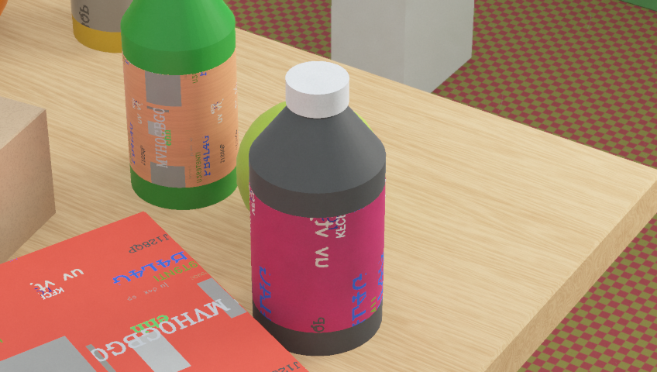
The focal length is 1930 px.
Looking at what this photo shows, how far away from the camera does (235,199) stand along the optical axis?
1.070 meters

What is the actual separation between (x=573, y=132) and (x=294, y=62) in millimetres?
1585

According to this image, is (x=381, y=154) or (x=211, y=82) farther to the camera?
(x=211, y=82)

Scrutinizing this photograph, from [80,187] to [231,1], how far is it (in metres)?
1.984

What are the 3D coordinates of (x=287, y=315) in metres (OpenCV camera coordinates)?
(-0.020, 0.064, 0.949)

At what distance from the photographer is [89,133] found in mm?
1125

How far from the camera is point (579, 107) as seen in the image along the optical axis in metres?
2.787

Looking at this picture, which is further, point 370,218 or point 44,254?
point 44,254

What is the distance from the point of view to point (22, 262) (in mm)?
982

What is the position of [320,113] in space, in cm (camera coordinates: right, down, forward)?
(-0.4, -3.4, 89.9)

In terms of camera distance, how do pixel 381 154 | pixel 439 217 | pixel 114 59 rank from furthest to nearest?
pixel 114 59, pixel 439 217, pixel 381 154

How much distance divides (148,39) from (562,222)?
246 millimetres

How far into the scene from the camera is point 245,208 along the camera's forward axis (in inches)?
41.84

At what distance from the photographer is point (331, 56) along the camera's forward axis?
2904 millimetres

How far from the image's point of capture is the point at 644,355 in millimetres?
2328

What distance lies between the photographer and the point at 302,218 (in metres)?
0.912

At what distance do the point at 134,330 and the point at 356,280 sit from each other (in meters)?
0.111
